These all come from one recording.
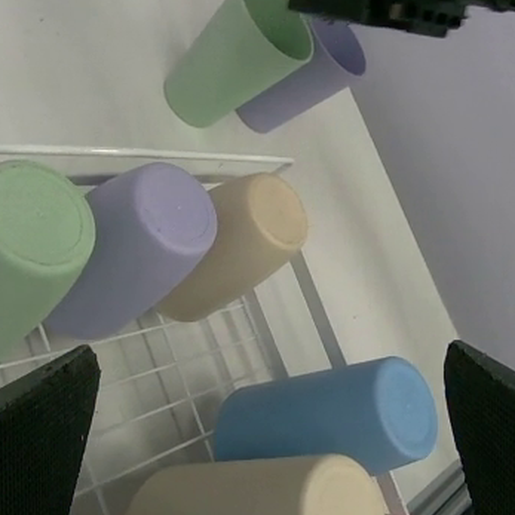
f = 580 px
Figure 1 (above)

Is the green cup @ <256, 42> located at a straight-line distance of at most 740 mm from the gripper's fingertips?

yes

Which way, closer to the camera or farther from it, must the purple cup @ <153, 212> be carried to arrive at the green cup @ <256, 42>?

farther

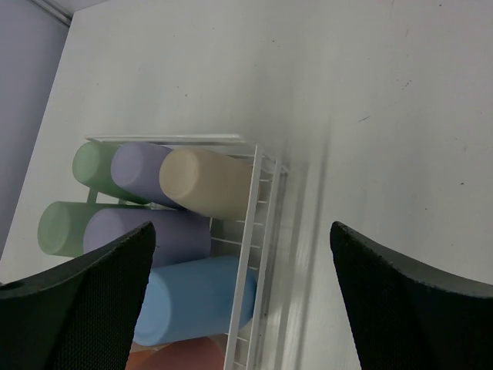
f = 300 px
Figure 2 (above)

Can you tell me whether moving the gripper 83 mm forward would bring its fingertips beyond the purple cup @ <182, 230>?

no

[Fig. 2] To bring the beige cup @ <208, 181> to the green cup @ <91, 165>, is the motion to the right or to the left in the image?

left

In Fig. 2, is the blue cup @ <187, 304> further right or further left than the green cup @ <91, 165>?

right

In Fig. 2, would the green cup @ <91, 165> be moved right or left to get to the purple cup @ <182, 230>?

right

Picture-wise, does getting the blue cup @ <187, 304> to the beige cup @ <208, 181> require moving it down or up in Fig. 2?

up

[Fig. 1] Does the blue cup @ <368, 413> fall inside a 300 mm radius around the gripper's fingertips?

yes

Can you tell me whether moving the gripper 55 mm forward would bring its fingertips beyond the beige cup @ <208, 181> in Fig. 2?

no

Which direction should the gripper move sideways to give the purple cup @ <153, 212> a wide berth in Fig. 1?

right

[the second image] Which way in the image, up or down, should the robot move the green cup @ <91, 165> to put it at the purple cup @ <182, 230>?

down

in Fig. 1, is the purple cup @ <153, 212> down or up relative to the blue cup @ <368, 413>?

up

